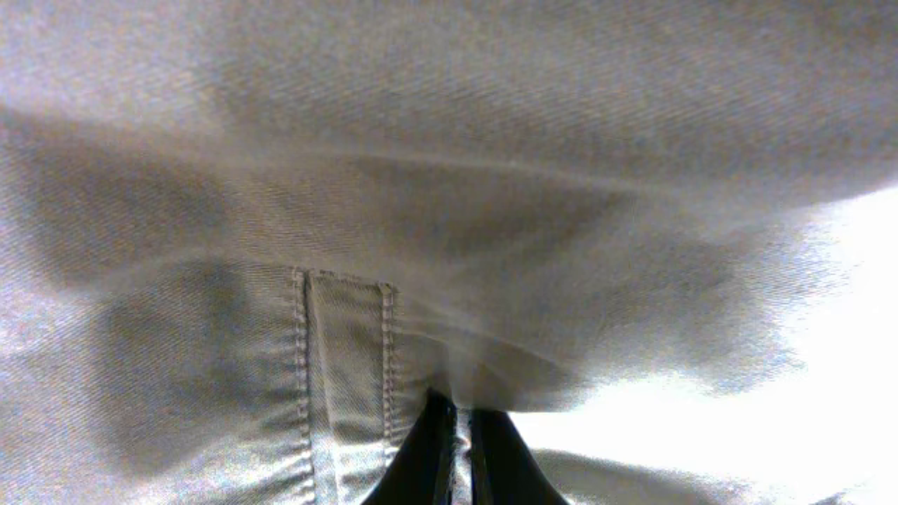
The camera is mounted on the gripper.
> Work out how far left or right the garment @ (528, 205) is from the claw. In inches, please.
I need to move sideways to line up with the garment @ (528, 205), and the move is 0.5 inches to the right.
